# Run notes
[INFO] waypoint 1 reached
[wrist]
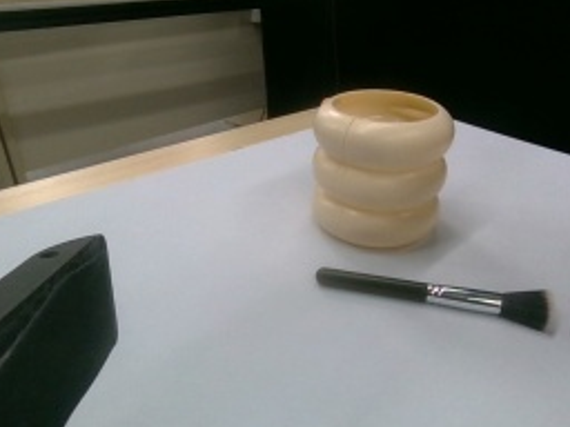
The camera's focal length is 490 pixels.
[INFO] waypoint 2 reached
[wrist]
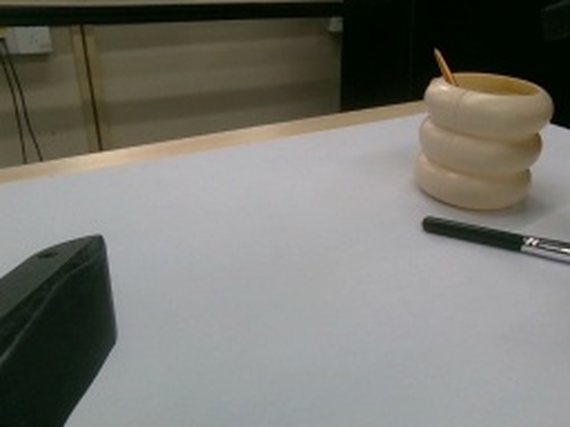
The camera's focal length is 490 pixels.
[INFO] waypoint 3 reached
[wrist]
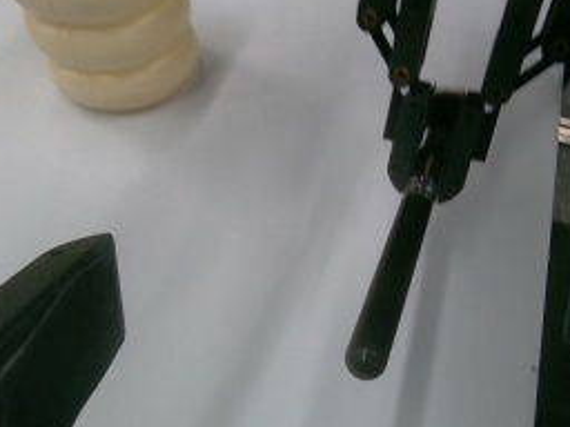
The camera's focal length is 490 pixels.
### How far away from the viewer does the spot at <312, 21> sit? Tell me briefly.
Estimated at 39.6 cm.

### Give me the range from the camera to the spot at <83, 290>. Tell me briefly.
Roughly 7.9 cm.

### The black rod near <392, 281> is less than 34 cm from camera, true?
Yes.

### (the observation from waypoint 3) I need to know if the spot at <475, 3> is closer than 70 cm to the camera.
Yes.

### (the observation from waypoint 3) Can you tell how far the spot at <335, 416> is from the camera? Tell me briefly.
Looks like 21.2 cm.

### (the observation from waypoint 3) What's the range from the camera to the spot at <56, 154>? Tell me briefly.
Roughly 31.0 cm.

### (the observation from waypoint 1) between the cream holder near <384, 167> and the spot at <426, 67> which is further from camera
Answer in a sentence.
The spot at <426, 67> is the more distant one.

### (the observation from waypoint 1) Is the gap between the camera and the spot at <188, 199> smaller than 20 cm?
No.

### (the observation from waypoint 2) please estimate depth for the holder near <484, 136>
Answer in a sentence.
Its depth is about 38.0 cm.

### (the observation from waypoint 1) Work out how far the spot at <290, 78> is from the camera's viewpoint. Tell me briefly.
Depth: 151.0 cm.

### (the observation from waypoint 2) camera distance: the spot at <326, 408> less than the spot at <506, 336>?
Yes.

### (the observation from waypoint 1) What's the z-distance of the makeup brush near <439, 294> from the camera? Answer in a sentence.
It's roughly 30.8 cm from the lens.

